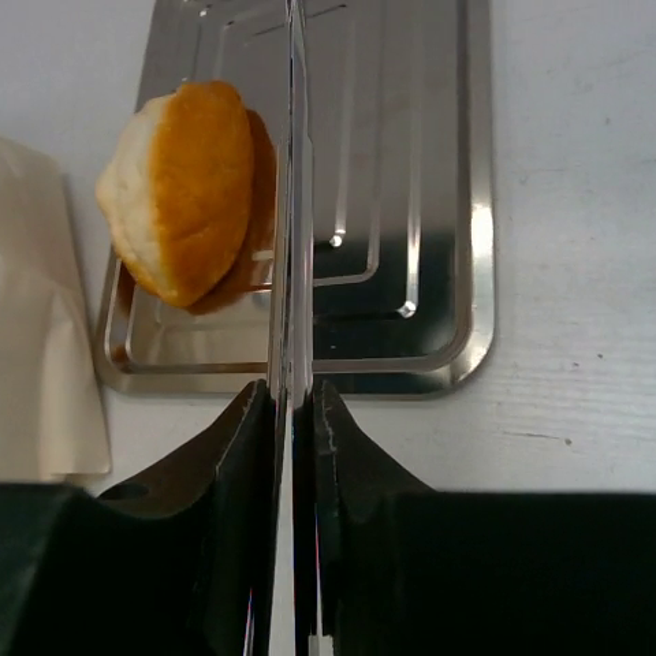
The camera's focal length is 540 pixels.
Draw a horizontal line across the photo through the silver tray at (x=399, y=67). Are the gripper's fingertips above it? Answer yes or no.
No.
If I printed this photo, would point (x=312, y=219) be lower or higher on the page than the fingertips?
Higher.
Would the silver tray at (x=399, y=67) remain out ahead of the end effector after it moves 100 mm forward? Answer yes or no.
Yes.
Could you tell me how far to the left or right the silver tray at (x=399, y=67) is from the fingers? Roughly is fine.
Right by 6 cm.
